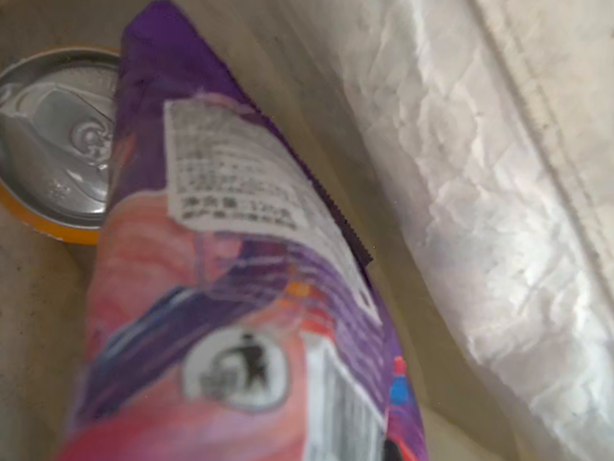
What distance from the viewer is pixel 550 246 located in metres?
0.10

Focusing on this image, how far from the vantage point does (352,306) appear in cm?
9.0

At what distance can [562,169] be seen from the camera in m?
0.09

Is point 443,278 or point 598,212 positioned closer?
point 598,212

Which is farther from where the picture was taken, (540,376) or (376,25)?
(540,376)

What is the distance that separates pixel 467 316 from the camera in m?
0.12

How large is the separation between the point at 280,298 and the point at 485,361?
7.5 centimetres

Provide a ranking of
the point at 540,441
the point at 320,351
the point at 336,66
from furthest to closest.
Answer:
the point at 540,441, the point at 336,66, the point at 320,351

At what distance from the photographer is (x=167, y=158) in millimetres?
94

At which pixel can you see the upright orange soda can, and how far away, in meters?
(41, 140), 0.149 meters

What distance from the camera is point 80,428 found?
7.0 cm

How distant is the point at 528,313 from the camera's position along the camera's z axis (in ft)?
0.36

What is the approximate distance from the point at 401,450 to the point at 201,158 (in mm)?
63

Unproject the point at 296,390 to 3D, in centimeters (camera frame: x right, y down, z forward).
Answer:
(-0.1, 2.2, 7.2)

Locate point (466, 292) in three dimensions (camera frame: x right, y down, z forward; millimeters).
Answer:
(40, 14, 116)

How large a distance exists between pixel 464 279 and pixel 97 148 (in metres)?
0.12

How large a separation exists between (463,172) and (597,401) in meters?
0.07

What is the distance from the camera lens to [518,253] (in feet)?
0.33
